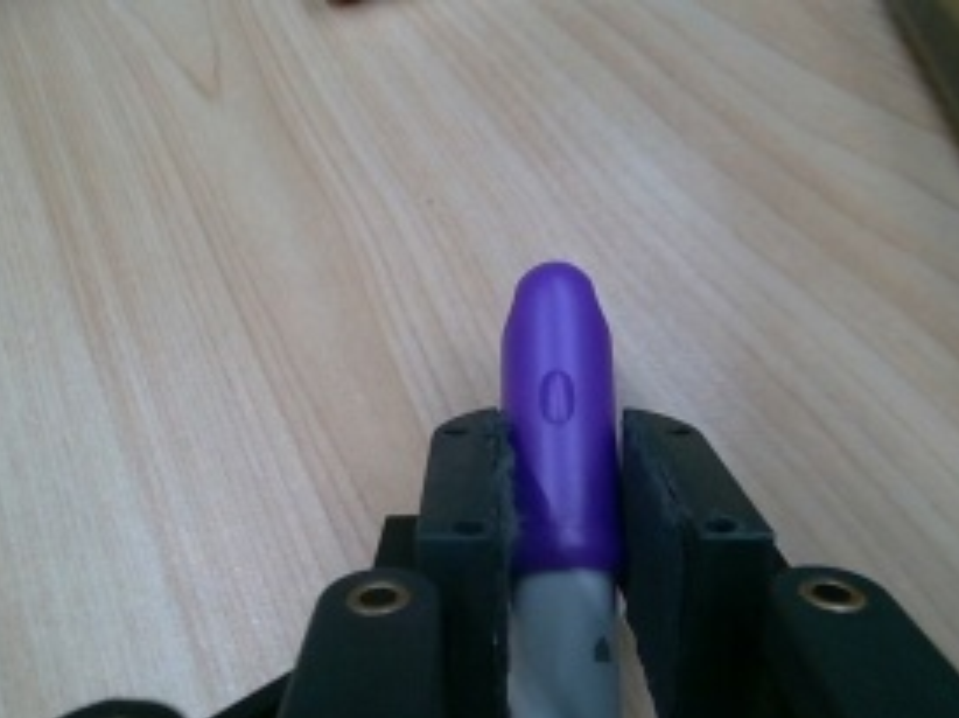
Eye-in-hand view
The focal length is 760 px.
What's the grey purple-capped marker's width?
1.3 cm
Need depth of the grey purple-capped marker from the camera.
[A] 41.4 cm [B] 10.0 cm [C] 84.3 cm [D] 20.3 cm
[B]
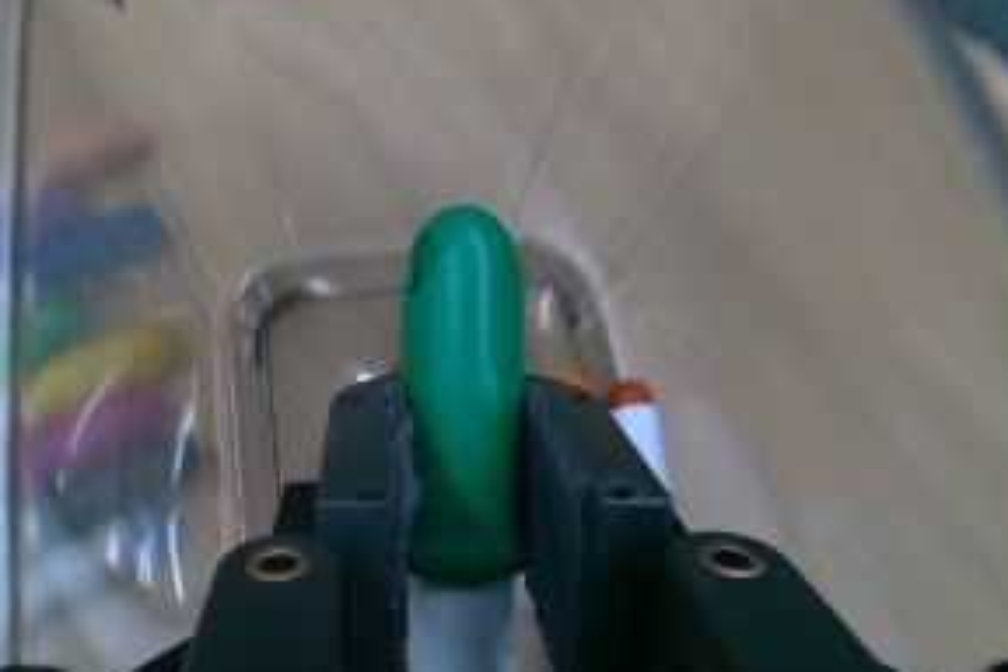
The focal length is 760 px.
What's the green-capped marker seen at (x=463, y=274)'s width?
1.5 cm
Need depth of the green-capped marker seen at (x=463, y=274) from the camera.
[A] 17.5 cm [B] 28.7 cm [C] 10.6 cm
[C]
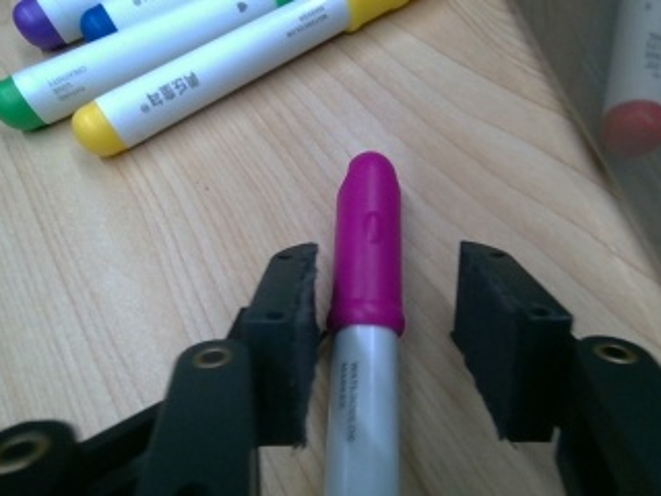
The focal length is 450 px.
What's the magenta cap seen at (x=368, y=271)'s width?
1.3 cm
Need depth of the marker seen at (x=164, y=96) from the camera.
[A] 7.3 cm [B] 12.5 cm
[B]
